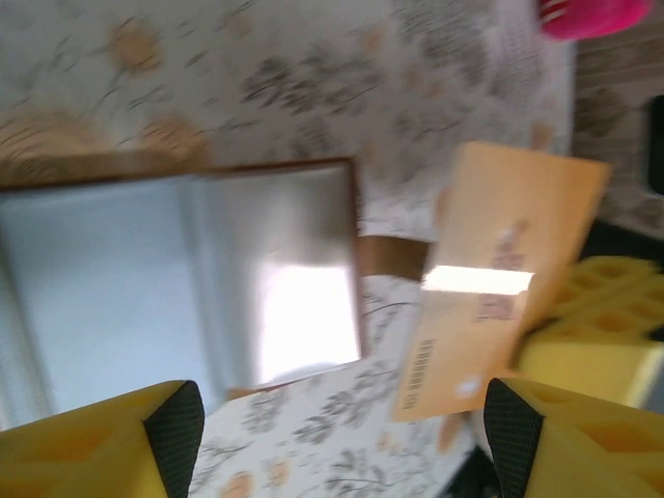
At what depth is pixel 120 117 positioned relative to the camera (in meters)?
0.14

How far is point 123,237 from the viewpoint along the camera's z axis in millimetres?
134

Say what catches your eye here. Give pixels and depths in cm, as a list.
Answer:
- card [498,280]: 11.7 cm
- holder [176,280]: 14.9 cm

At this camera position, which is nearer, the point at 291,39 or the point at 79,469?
the point at 79,469

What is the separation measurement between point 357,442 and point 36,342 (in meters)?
0.21

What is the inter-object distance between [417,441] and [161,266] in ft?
0.88

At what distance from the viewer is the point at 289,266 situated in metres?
0.17

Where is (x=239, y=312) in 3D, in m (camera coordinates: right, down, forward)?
(-0.040, 0.026, 0.170)

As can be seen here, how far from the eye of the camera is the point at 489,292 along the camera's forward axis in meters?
0.12

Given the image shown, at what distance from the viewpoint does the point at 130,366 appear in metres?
0.14

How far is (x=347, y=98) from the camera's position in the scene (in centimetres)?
22.4

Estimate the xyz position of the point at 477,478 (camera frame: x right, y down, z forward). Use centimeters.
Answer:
(14.6, 23.5, 41.0)

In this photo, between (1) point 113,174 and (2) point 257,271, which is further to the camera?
(2) point 257,271

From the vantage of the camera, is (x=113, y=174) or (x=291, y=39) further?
(x=291, y=39)

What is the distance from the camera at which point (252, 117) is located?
0.18 m

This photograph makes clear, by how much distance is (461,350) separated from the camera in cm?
12.2

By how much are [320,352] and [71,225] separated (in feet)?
0.35

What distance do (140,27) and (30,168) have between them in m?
0.06
